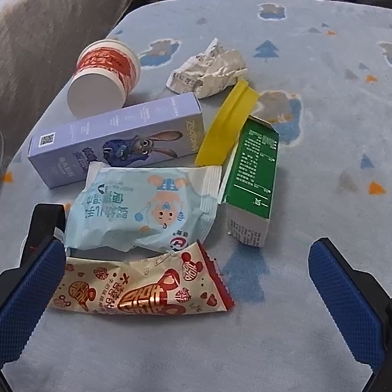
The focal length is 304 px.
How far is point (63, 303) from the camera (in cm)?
17.0
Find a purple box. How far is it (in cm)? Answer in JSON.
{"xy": [116, 145], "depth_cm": 23.9}
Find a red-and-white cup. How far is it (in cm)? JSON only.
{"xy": [101, 76], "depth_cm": 24.7}
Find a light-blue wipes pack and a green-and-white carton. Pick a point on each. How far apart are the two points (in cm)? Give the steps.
Light-blue wipes pack: pixel (145, 209), depth ≈ 19.9 cm
Green-and-white carton: pixel (252, 182), depth ≈ 18.2 cm
Gap across the image ≈ 7.0 cm
Depth gap = 19.9 − 18.2 = 1.7 cm
Straight-line distance = √(gap across the image² + depth gap²) = √(7.0² + 1.7²) = 7.2 cm
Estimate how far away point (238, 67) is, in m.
0.299
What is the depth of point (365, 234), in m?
0.186
